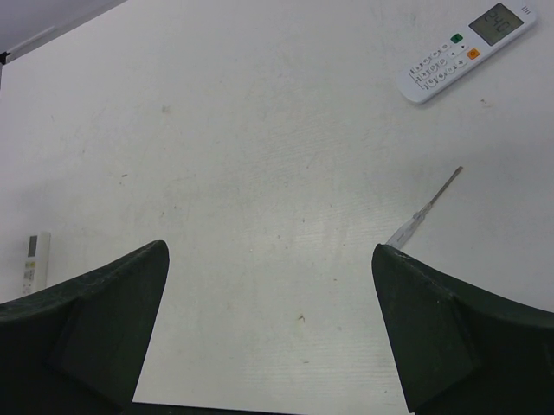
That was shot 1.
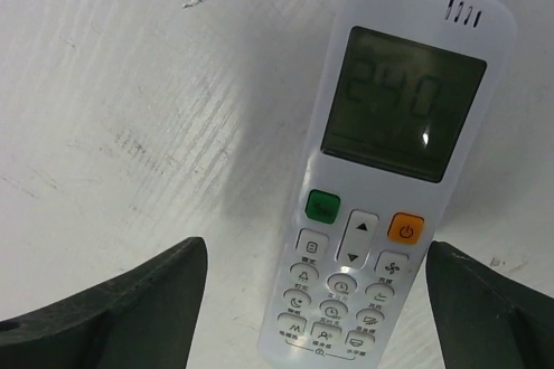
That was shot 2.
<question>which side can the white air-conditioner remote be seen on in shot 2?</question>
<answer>right</answer>
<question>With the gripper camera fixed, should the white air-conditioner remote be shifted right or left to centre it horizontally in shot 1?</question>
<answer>left</answer>
